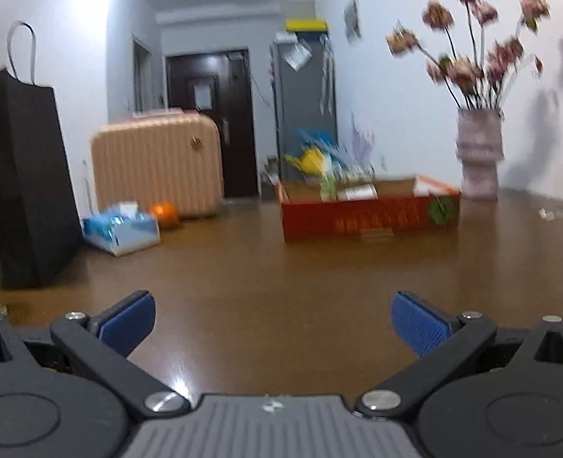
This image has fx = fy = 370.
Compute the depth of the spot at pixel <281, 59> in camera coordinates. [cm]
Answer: About 320.4 cm from the camera.
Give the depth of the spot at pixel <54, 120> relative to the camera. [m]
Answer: About 0.593 m from the camera.
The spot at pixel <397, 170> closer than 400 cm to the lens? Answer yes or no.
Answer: yes
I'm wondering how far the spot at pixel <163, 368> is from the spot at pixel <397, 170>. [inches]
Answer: I'd say 77.2 in.
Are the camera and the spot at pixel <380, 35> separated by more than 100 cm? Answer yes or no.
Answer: yes
